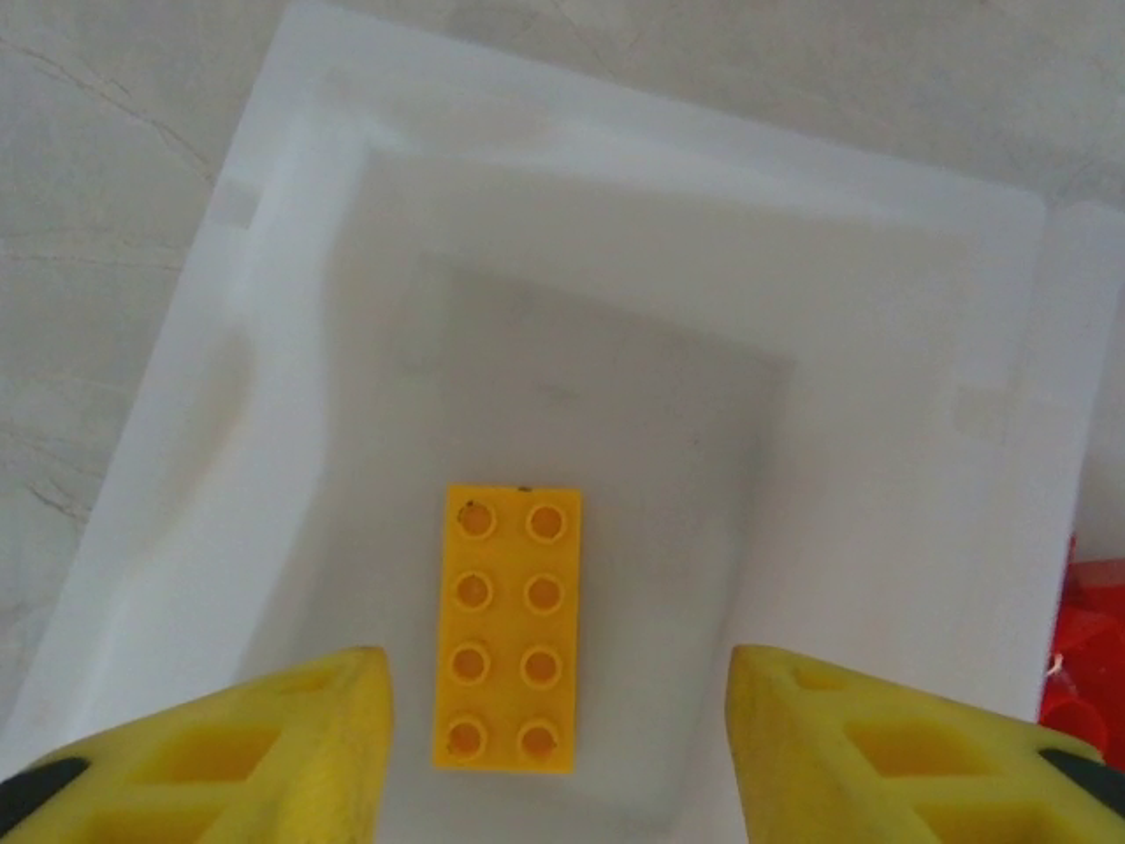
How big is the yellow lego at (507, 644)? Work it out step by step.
True span ≈ 6.3 cm
Opposite edges: (502, 769), (514, 487)
Span in pixels = √((514 - 502)² + (769 - 487)²) = 282 px
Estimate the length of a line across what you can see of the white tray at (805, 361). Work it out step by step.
True span ≈ 13.0 cm
Opposite edges: (144, 384), (1049, 620)
Span in pixels = √((1049 - 144)² + (620 - 384)²) = 935 px
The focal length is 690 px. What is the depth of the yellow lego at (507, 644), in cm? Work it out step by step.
Depth = focal length · true span / span in pixels = 690 · 6.3 / 282 = 15.4 cm
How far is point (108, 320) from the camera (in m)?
0.180
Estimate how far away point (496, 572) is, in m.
0.159
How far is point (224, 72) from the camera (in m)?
0.189
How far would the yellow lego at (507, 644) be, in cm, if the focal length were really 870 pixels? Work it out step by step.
Depth = focal length · true span / span in pixels = 870 · 6.3 / 282 = 19.4 cm
